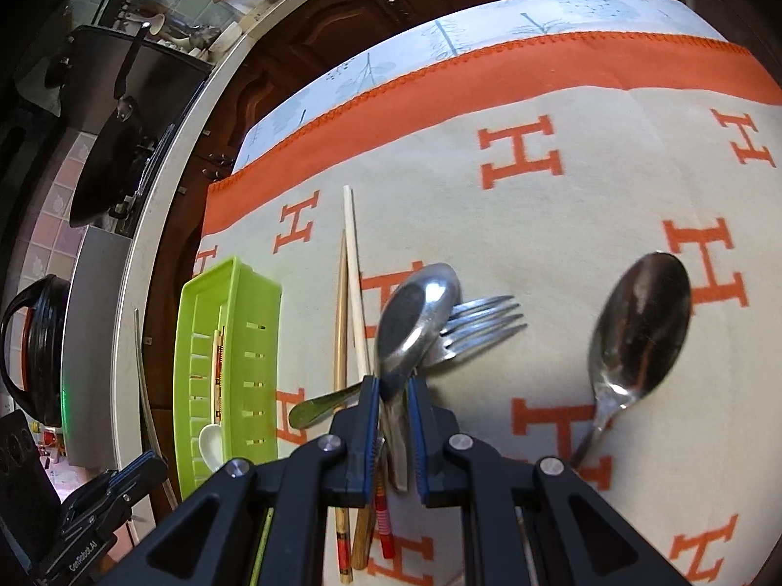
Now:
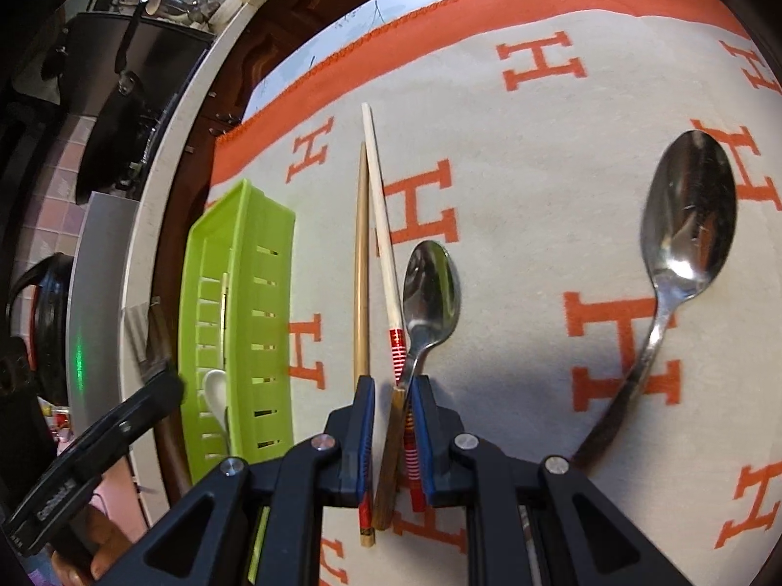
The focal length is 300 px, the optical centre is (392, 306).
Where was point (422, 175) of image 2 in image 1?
[396, 274]
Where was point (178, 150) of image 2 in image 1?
[171, 192]
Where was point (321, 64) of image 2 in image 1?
[310, 125]
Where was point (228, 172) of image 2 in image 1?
[219, 224]
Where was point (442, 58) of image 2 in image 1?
[424, 140]
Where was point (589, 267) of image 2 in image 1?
[537, 376]
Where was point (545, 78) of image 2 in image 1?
[521, 176]
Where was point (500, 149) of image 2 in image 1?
[469, 256]
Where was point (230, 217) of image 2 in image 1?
[221, 282]
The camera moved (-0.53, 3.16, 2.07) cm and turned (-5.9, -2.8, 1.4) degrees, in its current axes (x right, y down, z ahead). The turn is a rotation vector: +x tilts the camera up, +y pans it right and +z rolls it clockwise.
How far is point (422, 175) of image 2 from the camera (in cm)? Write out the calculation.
In image 1: (396, 274)
Lens distortion: too large to triangulate
Estimated depth ≈ 14.1 cm
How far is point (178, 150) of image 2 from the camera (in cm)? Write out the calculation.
In image 1: (171, 192)
Lens distortion: too large to triangulate
Estimated depth ≈ 31.3 cm
